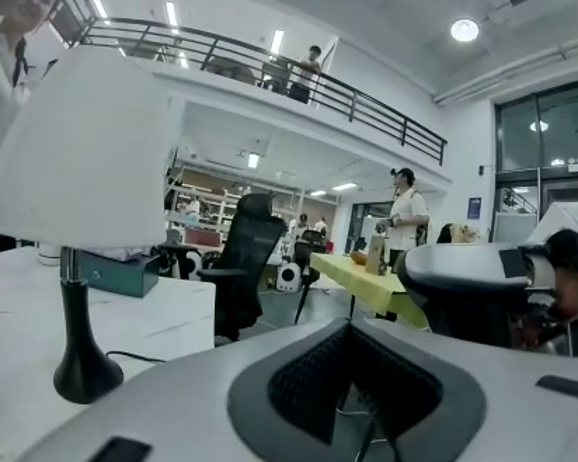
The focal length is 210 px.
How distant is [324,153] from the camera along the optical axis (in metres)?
3.95

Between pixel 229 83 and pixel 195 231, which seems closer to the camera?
pixel 229 83

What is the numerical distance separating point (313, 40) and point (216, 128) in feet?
10.23

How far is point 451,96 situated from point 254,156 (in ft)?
15.73

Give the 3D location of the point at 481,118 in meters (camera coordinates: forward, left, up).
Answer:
(2.964, -3.987, 2.445)

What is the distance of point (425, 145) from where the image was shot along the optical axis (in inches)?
146.42

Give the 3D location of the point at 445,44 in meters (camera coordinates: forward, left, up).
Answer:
(2.774, -3.104, 4.111)

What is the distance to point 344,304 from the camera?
2830 mm

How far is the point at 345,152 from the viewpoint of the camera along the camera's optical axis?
135.46 inches

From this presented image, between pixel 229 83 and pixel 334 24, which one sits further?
pixel 334 24

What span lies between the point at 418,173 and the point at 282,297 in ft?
11.29

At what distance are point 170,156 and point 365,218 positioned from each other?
5.13m

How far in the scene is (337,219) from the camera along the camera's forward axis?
6.57 meters

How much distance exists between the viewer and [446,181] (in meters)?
3.79

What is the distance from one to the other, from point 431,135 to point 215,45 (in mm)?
4645

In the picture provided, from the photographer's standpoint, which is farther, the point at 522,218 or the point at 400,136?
the point at 400,136

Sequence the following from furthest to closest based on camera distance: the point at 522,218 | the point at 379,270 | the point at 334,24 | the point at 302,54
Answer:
the point at 302,54, the point at 334,24, the point at 522,218, the point at 379,270

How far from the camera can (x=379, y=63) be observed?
3.50 meters

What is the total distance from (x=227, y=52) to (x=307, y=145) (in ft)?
7.04

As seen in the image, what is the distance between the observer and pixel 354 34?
10.272 ft

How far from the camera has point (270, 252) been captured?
1.24 metres

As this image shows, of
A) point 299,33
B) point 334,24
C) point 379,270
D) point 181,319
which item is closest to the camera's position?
point 181,319

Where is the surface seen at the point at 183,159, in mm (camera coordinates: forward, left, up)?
(2851, 1493, 951)
